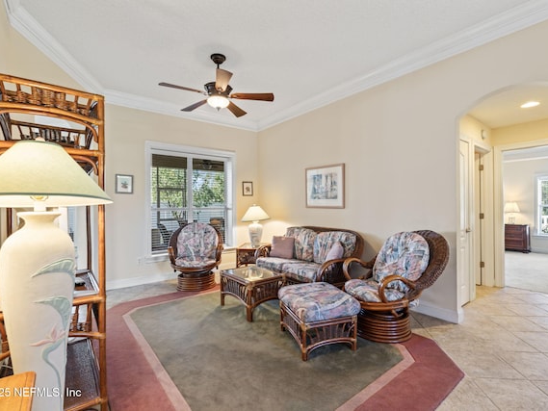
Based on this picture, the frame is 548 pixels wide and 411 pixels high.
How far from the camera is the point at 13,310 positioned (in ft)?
4.23

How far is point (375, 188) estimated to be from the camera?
3734 mm

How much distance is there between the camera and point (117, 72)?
12.3 feet

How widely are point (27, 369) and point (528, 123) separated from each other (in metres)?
6.01

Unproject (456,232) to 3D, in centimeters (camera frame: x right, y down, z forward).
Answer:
(196, 29, 292)

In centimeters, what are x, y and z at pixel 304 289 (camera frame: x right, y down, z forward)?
(31, 84, 278)

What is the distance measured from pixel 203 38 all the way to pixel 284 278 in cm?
282

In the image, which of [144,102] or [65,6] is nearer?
[65,6]

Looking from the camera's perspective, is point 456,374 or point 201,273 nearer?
point 456,374

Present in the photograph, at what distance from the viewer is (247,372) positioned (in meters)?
2.19

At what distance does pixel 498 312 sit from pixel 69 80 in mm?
5943

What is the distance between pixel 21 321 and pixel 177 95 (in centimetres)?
395

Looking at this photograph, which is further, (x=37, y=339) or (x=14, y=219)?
(x=14, y=219)

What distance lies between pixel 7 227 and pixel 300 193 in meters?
3.80

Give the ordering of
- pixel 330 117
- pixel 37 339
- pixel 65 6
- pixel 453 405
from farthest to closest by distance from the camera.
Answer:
pixel 330 117
pixel 65 6
pixel 453 405
pixel 37 339

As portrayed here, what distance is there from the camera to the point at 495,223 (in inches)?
167

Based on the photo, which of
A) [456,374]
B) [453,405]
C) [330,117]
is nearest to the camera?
[453,405]

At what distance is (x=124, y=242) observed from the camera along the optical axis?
4.56 metres

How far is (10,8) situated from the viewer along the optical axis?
7.97 ft

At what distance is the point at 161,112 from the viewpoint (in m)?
4.86

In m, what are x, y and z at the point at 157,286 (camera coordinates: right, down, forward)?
(-1.88, 1.31, 4.58)

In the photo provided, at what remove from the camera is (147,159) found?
476 centimetres

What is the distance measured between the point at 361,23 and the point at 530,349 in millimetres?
3394
